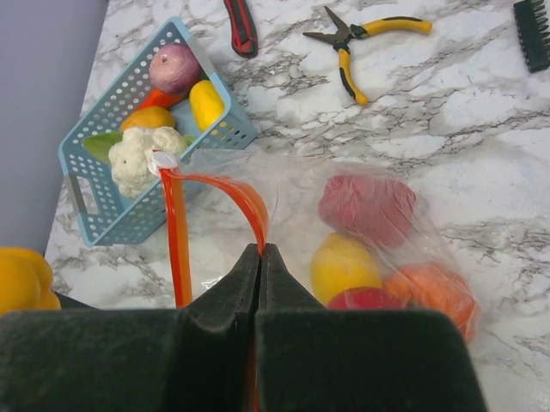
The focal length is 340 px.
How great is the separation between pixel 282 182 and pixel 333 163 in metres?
0.070

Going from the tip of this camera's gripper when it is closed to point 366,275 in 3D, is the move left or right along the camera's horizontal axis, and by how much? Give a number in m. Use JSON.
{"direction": "right", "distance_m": 0.082}

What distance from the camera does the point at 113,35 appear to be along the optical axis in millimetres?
694

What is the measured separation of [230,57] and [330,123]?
21.5 cm

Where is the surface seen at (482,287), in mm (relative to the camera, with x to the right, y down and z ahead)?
(192, 74, 312)

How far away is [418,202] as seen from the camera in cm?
35.3

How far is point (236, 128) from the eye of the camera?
418 millimetres

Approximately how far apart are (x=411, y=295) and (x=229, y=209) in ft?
0.882

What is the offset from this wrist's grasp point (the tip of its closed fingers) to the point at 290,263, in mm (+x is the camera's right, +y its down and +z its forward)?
(23, 47, 260)

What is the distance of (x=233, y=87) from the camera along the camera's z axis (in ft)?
1.660

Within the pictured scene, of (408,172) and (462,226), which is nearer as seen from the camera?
(462,226)

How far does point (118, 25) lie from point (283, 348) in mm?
835

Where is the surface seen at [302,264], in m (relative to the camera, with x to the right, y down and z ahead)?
(0.029, 0.068, 0.402)

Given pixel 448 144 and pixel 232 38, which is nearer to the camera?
pixel 448 144

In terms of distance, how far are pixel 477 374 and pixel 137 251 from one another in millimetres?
479

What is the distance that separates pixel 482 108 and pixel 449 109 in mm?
30

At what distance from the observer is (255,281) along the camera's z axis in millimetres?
104

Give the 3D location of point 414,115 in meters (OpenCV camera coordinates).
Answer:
(0.152, -0.102, 0.372)

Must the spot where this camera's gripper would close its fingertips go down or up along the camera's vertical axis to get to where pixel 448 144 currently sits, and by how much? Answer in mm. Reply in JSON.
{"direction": "up", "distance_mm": 86}

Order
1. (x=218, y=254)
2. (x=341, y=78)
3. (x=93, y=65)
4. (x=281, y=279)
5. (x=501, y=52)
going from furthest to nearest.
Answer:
(x=93, y=65), (x=218, y=254), (x=341, y=78), (x=501, y=52), (x=281, y=279)

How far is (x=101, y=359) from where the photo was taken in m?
0.033

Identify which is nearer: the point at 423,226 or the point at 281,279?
the point at 281,279

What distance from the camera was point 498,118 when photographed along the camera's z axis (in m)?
0.332

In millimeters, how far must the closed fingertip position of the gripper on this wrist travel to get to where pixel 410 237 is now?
233

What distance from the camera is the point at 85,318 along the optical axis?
35mm

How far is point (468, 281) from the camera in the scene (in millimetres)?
317

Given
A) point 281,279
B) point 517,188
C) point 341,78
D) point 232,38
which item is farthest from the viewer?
point 232,38
